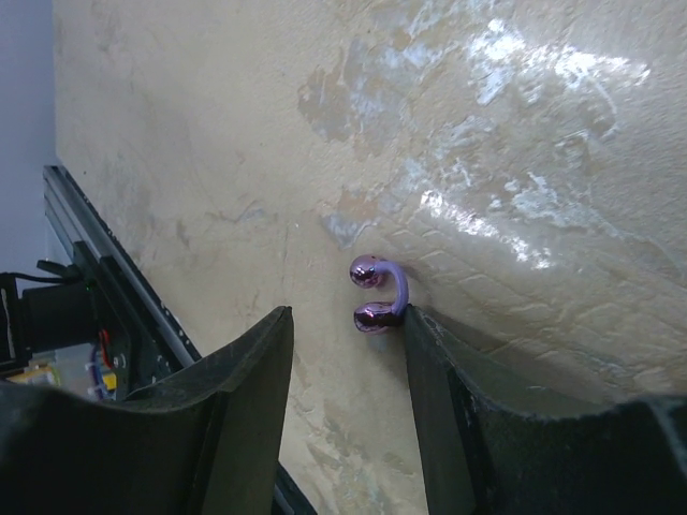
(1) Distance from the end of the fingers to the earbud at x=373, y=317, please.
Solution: about 0.011 m
